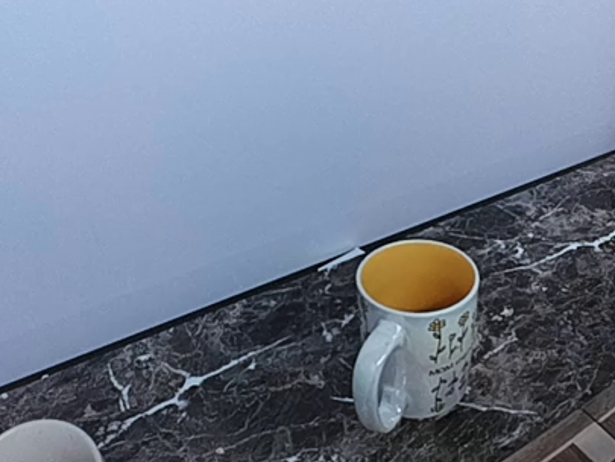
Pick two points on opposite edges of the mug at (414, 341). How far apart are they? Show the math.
Physical size: about 13.7 cm
Edges: (412, 416), (419, 240)
Size in pixels = sqrt((419 - 412)^2 + (416 - 240)^2) = 176 px
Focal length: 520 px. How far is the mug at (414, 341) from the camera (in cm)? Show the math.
Depth = focal length * physical size / size in pixels = 520 * 13.7 / 176 = 40.5 cm
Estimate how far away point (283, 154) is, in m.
0.524
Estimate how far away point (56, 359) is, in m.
0.486
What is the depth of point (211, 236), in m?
0.524
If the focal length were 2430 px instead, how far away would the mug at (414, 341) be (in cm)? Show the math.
Depth = focal length * physical size / size in pixels = 2430 * 13.7 / 176 = 189.2 cm
